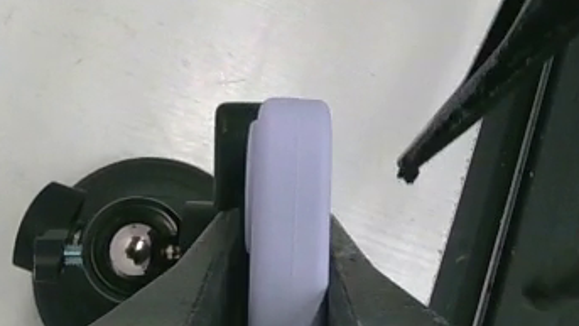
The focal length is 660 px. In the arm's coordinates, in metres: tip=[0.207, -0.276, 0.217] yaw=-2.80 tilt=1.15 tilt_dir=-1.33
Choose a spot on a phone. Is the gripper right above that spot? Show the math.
Phone: pixel (289, 242)
Going straight down, the gripper lands at: (274, 227)
Gap right in the picture ≈ -0.007 m (measured parallel to the ground, though from here the point appears right of the landing spot)
Gap up in the picture ≈ -0.009 m
Picture right, in the arm's axes = (cos(yaw), sin(yaw)) = (cos(-2.80), sin(-2.80)) = (-0.942, -0.335)
Picture up, in the arm's axes = (-sin(yaw), cos(yaw)) = (0.335, -0.942)
Move = gap right · picture right + gap up · picture up = -0.007 · (-0.942, -0.335) + (-0.009) · (0.335, -0.942) = (0.004, 0.011) m
New position = tip + move = (0.207, -0.276) + (0.004, 0.011) = (0.211, -0.265) m
Distance to move = √(0.004² + 0.011²) = 0.012 m
Lined up (within 0.02 m)? 0.012 < 0.02, so yes
